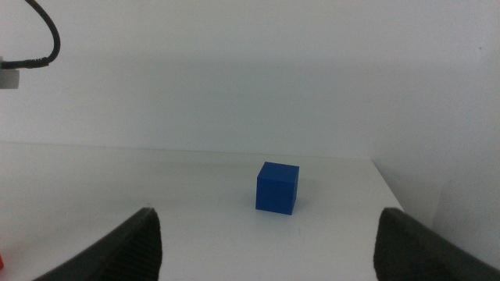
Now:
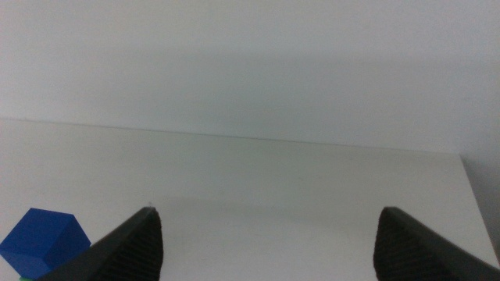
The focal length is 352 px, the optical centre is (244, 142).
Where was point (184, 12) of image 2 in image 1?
[114, 14]
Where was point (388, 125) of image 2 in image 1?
[303, 131]
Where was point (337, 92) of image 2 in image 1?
[256, 97]
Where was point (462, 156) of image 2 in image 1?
[373, 161]
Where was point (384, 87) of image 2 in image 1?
[296, 91]
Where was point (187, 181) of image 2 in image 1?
[101, 179]
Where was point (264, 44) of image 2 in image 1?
[188, 47]
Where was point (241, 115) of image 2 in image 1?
[165, 123]
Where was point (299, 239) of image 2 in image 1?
[218, 216]
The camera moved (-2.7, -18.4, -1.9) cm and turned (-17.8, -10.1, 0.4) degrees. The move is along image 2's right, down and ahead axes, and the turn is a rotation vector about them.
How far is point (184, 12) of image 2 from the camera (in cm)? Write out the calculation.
Match in image 1: (114, 14)
Lens distortion: small
Corrected for the turn = (114, 14) rotated by (17.8, 10.1, -0.4) degrees = (163, -118)
Disparity in y = -118 − 12 = -130 px
Pixels from centre = -118 − 142 = -260 px
Depth = (focal length × move down − pixels from centre × move ahead) / disparity = (352 × (-18.4) − (-260) × (-1.9)) / (-130) = (-6476.8 − 494) / (-130) = -6970.8 / (-130) = 53.6 cm
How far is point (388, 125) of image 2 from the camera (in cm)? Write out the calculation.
Match in image 1: (303, 131)
Lens distortion: small
Corrected for the turn = (303, 131) rotated by (17.8, 10.1, -0.4) degrees = (375, 12)
Disparity in y = 12 − 125 = -113 px
Pixels from centre = 12 − 142 = -130 px
Depth = (focal length × move down − pixels from centre × move ahead) / disparity = (352 × (-18.4) − (-130) × (-1.9)) / (-113) = (-6476.8 − 247) / (-113) = -6723.8 / (-113) = 59.5 cm
